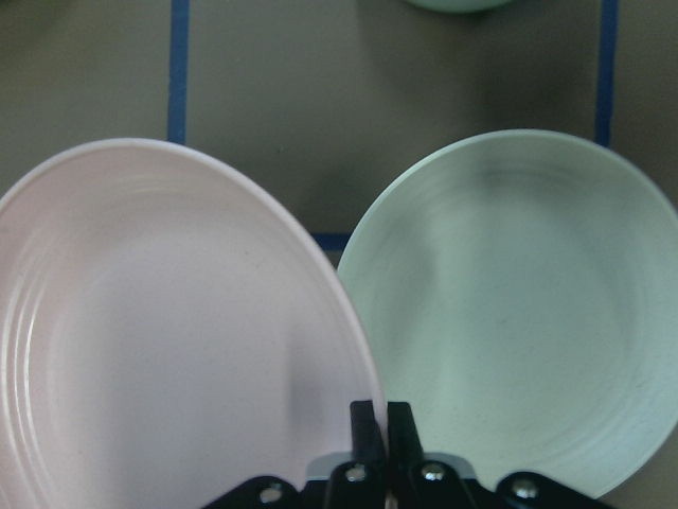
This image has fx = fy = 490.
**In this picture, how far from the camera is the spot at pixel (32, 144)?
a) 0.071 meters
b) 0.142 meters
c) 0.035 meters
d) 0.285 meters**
d) 0.285 meters

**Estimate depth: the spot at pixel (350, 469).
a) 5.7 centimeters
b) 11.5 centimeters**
b) 11.5 centimeters

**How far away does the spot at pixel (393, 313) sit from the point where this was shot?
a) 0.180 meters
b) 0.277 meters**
b) 0.277 meters

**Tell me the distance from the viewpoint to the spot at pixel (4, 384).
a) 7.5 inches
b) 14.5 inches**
a) 7.5 inches

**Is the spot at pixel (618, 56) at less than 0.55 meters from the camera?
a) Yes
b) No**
a) Yes

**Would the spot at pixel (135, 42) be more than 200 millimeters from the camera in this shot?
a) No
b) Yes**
b) Yes

